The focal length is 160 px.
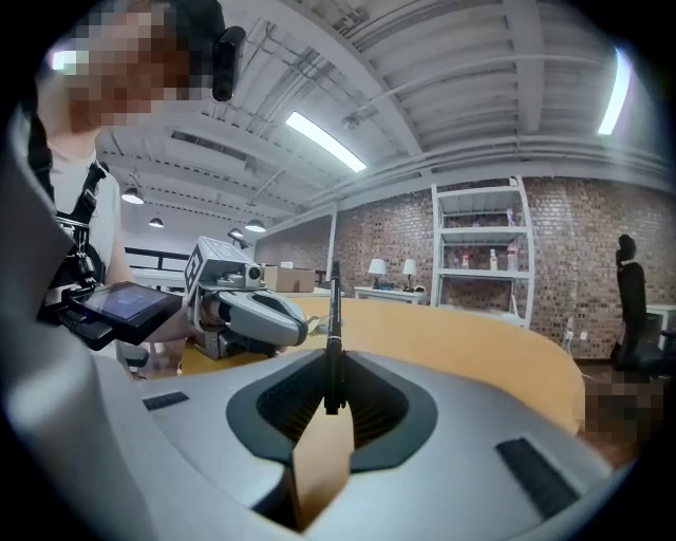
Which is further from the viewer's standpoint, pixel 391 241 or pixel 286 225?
pixel 286 225

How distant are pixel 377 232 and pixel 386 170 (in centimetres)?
103.8

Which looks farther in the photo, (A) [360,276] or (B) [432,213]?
(A) [360,276]

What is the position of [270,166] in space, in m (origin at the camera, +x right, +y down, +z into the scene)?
(-1.257, -1.983, 2.639)

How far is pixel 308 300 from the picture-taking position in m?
0.738

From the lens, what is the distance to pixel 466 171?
67.12 inches

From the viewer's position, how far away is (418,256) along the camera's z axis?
2164 millimetres

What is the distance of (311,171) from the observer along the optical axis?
2.669m

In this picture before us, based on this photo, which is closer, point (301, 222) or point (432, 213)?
point (432, 213)

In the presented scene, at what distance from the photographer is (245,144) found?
5.801 ft

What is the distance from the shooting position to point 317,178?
9.186 ft

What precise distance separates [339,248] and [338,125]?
218.4cm

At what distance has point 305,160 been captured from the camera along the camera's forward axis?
2498 mm

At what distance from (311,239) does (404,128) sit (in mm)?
3049

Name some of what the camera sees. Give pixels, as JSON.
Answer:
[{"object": "thin black pen", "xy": [335, 318]}]

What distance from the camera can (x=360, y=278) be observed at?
2.849m

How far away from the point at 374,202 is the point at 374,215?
252mm

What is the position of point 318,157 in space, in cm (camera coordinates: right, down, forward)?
(-30.6, -193.9, 244.1)
